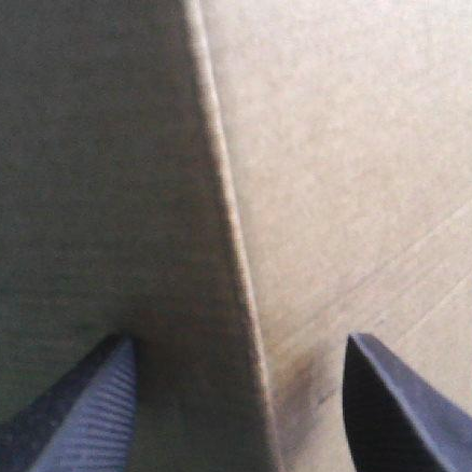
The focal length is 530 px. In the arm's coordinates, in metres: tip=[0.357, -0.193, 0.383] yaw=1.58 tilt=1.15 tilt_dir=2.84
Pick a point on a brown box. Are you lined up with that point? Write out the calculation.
Brown box: at (350, 162)
Where the gripper would land if lowered straight down: (246, 371)
Error right in the image ≈ 0.008 m
Error up in the image ≈ 0.041 m
Image right, in the arm's axes = (cos(yaw), sin(yaw)) = (cos(1.58), sin(1.58)) = (-0.009, 1.000)
Image up, in the arm's axes = (-sin(yaw), cos(yaw)) = (-1.000, -0.009)
Move = error right × image right + error up × image up = 0.008 × (-0.009, 1.000) + 0.041 × (-1.000, -0.009) = (-0.041, 0.008) m
New position = tip + move = (0.357, -0.193) + (-0.041, 0.008) = (0.316, -0.185) m
Length of the move = √((-0.041)² + 0.008²) = 0.042 m
Lined up (within 0.02 m)? 0.042 ≥ 0.02, so no
